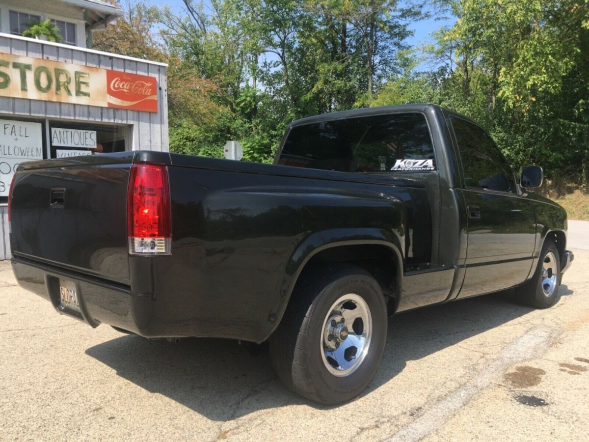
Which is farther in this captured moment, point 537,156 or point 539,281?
point 537,156

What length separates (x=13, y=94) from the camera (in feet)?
27.9

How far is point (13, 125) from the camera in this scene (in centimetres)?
873

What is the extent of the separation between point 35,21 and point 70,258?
10.9m

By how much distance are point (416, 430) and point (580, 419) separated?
103cm

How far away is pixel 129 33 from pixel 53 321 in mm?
16884

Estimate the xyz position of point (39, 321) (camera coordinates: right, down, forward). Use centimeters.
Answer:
(-250, 98, 482)

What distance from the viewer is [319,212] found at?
282 centimetres

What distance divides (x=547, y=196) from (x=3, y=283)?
19213mm

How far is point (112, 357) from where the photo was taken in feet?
12.5

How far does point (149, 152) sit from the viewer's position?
2.29 metres

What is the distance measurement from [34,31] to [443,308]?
33.4 ft

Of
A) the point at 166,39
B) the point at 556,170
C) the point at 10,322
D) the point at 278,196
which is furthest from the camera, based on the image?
the point at 166,39

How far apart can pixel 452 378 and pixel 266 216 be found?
1.96 m

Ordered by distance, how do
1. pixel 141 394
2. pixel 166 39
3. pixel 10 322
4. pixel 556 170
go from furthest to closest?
pixel 166 39 > pixel 556 170 > pixel 10 322 > pixel 141 394

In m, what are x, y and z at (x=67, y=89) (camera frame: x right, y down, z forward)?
(-4.20, -2.43, 9.12)

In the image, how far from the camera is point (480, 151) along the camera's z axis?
4.41 meters

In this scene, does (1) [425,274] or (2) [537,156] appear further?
(2) [537,156]

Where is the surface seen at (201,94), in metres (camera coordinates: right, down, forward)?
(-3.62, -4.92, 19.17)

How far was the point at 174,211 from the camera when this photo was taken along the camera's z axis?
7.54ft

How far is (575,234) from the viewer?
515 inches

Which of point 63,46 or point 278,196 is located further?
point 63,46

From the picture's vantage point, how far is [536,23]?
16516 mm
